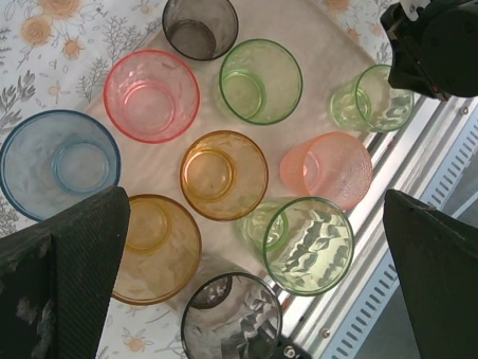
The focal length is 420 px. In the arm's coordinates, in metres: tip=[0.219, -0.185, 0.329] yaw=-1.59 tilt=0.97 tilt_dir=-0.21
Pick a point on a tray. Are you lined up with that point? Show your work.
Tray: pixel (324, 33)
Where the gripper would land, going straight down: (187, 184)
Gap right in the image ≈ 0.174 m
Gap up in the image ≈ 0.184 m
Image right, in the arm's axes = (cos(yaw), sin(yaw)) = (cos(-1.59), sin(-1.59)) = (-0.019, -1.000)
Image up, in the arm's axes = (-sin(yaw), cos(yaw)) = (1.000, -0.019)
Move = gap right × image right + gap up × image up = 0.174 × (-0.019, -1.000) + 0.184 × (1.000, -0.019) = (0.181, -0.177) m
Goal = tip + move = (0.219, -0.185) + (0.181, -0.177) = (0.400, -0.362) m
Distance to move = √(0.181² + (-0.177)²) = 0.253 m
Lined up (within 0.02 m)? 0.253 ≥ 0.02, so no
